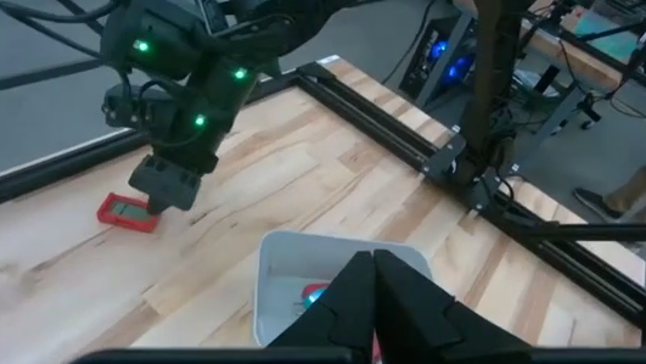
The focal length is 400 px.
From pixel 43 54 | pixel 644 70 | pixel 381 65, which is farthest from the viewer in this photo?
pixel 381 65

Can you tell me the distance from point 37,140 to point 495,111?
69.18 inches

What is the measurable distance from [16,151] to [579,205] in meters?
2.837

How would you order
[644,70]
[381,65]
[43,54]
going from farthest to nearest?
[381,65], [43,54], [644,70]

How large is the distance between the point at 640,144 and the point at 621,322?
3.466 meters

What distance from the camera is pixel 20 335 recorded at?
0.362 metres

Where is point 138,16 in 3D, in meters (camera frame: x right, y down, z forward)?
(-0.145, -0.130, 0.320)

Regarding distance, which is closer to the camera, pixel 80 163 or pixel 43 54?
pixel 80 163

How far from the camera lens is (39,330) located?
1.208 ft

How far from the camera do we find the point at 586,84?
5.120 ft

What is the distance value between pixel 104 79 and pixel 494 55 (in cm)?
202.5

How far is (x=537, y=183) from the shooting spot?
232.2cm

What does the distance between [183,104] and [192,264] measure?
18.6 centimetres

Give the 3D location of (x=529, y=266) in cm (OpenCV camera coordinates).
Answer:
(33.3, 13.5, 61.2)

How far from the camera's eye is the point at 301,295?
0.462 metres

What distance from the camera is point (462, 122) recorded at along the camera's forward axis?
2.028ft

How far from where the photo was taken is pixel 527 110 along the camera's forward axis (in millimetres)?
2608

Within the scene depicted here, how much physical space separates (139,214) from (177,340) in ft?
0.529

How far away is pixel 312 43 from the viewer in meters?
2.782

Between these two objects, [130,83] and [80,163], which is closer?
[130,83]

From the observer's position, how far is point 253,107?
707 millimetres

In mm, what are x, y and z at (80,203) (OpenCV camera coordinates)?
(-287, 26, 476)

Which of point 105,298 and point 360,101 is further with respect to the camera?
point 360,101
